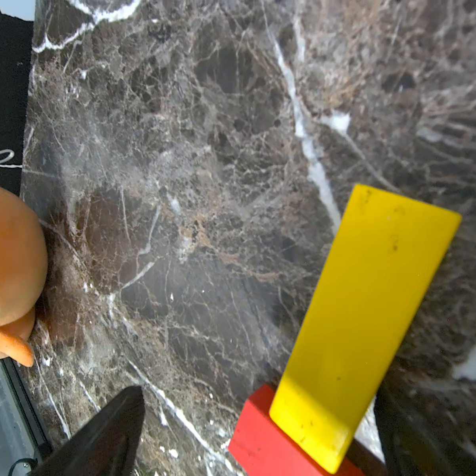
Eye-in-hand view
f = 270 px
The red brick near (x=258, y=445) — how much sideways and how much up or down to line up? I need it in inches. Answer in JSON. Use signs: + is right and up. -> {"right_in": 0.0, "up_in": -1.2}
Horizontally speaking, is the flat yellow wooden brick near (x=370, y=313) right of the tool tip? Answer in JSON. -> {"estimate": true}
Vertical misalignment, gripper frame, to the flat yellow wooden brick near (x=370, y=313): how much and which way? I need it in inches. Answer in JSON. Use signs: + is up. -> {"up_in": 1.3}
